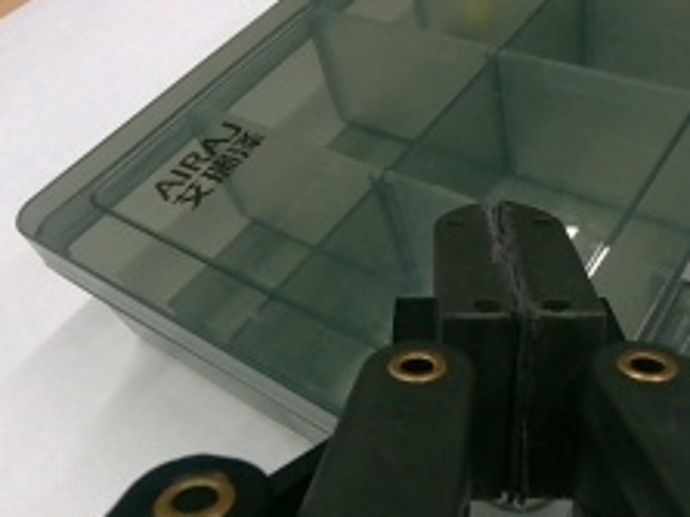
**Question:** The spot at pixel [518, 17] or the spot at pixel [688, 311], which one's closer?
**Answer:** spot at pixel [688, 311]

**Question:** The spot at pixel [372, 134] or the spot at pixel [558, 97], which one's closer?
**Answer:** spot at pixel [558, 97]

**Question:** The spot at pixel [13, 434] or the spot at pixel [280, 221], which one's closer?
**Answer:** spot at pixel [280, 221]

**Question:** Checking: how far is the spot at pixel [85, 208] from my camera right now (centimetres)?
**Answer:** 16.2

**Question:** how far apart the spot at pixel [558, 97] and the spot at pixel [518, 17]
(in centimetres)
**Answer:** 5.4

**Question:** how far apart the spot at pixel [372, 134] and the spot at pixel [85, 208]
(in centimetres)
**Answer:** 9.2

